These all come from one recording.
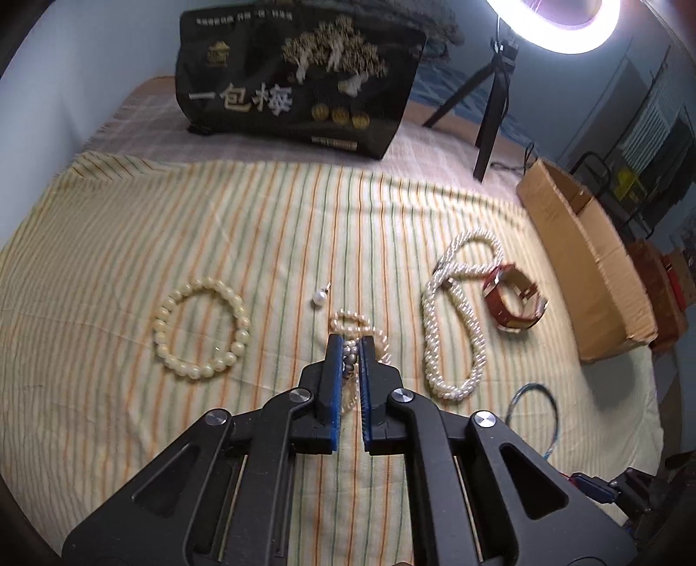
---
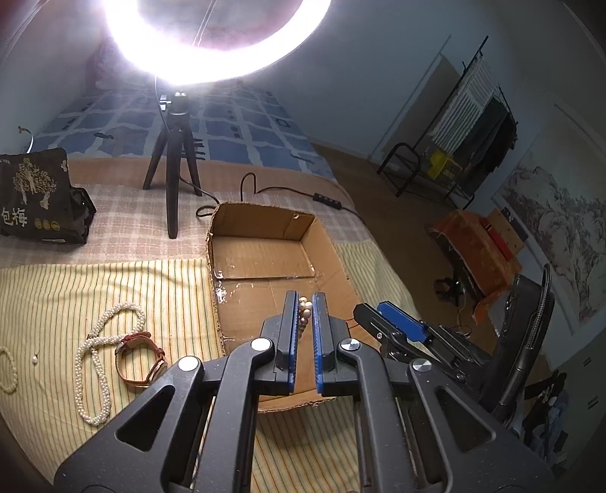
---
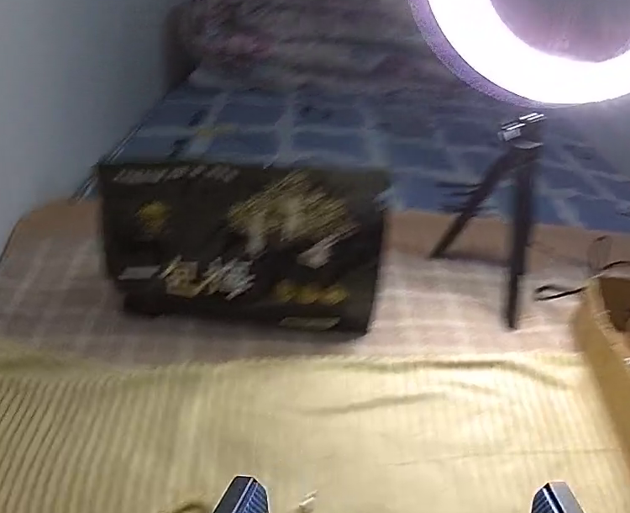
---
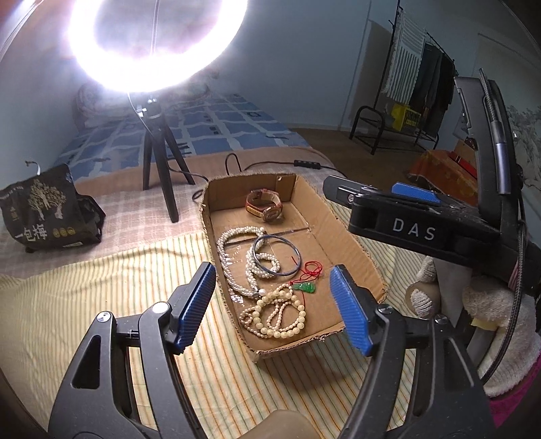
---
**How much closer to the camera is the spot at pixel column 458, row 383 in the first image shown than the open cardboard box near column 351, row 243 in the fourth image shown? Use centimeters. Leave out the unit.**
11.0

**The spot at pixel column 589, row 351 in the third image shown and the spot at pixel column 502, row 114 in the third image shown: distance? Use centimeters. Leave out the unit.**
91.9

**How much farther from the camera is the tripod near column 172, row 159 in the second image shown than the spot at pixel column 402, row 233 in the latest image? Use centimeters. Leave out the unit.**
18.6

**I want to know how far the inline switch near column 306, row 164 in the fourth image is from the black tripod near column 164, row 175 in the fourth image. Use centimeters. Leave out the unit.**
34.9

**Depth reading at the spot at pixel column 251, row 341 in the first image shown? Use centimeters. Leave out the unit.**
14.1

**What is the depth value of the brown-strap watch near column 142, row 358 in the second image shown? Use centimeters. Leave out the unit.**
18.3

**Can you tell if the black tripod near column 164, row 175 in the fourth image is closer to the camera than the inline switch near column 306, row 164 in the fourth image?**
Yep

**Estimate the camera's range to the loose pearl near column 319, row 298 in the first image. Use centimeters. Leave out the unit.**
16.1

